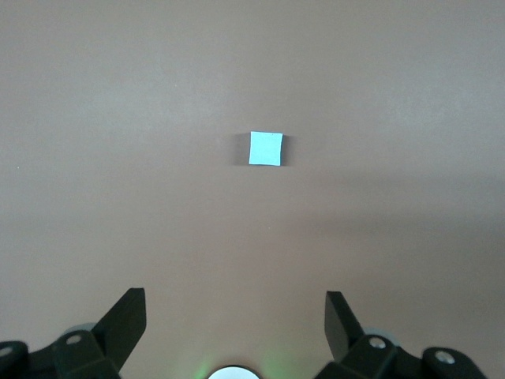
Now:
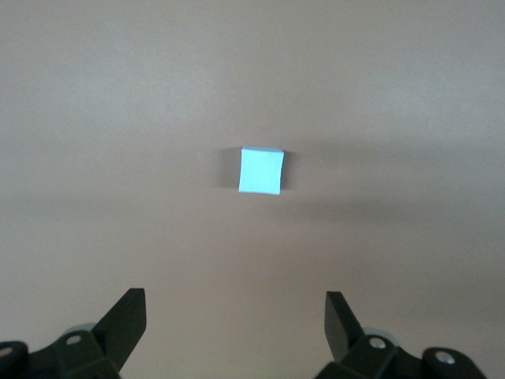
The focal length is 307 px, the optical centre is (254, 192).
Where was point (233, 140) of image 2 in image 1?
[245, 127]
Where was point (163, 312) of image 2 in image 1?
[189, 269]
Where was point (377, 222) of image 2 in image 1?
[360, 190]
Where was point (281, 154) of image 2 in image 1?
[280, 134]
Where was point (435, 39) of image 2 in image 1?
[396, 46]
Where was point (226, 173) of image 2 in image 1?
[238, 153]
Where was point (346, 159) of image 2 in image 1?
[332, 139]
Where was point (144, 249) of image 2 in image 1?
[174, 216]
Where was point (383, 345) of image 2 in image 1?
on the gripper
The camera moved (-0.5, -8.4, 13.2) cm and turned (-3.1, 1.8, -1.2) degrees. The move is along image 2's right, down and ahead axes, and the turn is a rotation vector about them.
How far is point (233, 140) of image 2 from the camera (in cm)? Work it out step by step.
In image 1: (245, 127)
Lens distortion: small
With the camera's turn undone = (245, 127) rotated by (3.1, -1.8, 1.2) degrees = (237, 109)
Disparity in y = 109 − 140 = -31 px
Pixels from centre = 109 − 192 = -83 px
Depth = (focal length × move down − pixels from centre × move ahead) ÷ disparity = (307 × (-8.4) − (-83) × 13.2) ÷ (-31) = (-2578.8 − (-1095.6)) ÷ (-31) = -1483.2 ÷ (-31) = 47.8 cm
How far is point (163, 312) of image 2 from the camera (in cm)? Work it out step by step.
In image 1: (189, 269)
Lens distortion: small
With the camera's turn undone = (189, 269) rotated by (3.1, -1.8, 1.2) degrees = (178, 251)
Disparity in y = 251 − 312 = -61 px
Pixels from centre = 251 − 192 = 59 px
Depth = (focal length × move down − pixels from centre × move ahead) ÷ disparity = (307 × (-8.4) − 59 × 13.2) ÷ (-61) = (-2578.8 − 778.8) ÷ (-61) = -3357.6 ÷ (-61) = 55.0 cm
